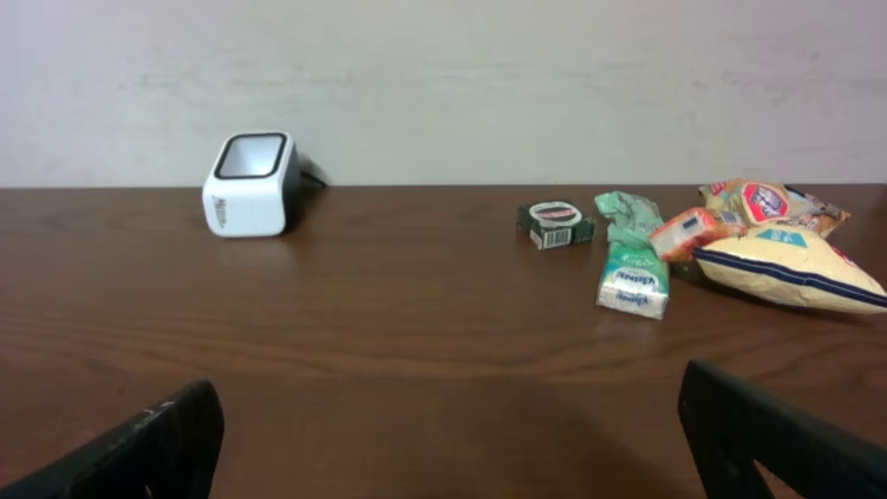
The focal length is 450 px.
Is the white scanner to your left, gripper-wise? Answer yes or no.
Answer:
yes
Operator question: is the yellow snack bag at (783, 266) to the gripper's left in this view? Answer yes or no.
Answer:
no
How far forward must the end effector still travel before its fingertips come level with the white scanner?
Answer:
Approx. 0.385 m.
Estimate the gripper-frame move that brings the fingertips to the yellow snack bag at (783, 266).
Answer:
Right: 0.258 m, down: 0.082 m, forward: 0.230 m.
